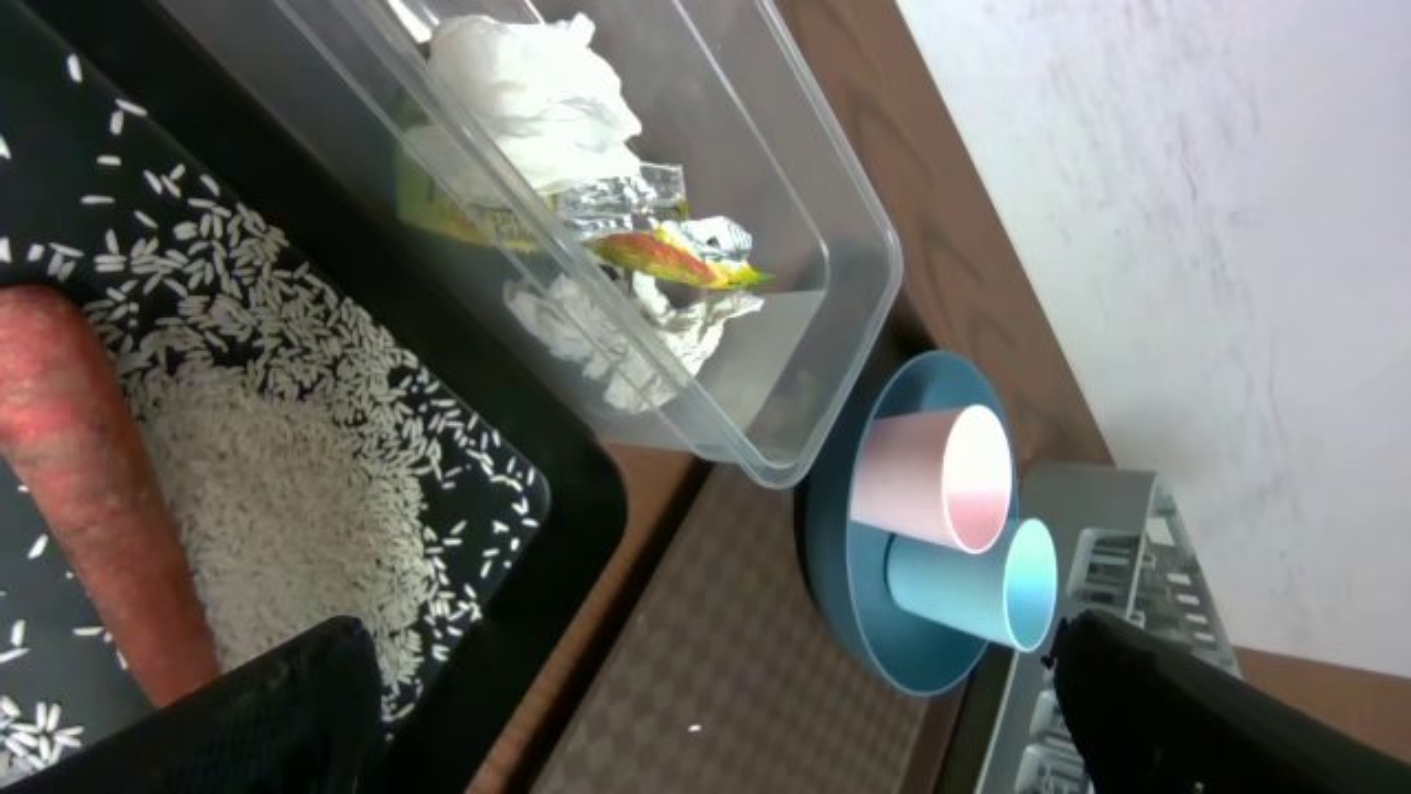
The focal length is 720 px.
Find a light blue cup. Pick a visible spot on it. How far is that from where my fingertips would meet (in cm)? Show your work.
Where the fingertips would meet: at (703, 652), depth ≈ 9.5 cm
Light blue cup: at (986, 594), depth ≈ 39.7 cm
Ahead = object depth − fingertip depth = 39.7 − 9.5 = 30.2 cm
Right of the fingertips ≈ 15.4 cm
Down from the fingertips ≈ 7.5 cm
Total distance = √(ahead² + right² + down²) = √(30.2² + 15.4² + 7.5²) = 34.7 cm
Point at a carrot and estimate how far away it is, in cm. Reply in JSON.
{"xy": [71, 440], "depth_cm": 17.4}
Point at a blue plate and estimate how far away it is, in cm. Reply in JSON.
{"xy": [922, 653], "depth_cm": 44.4}
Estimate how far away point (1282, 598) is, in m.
0.87
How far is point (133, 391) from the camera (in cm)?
20.2
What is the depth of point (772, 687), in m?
0.39
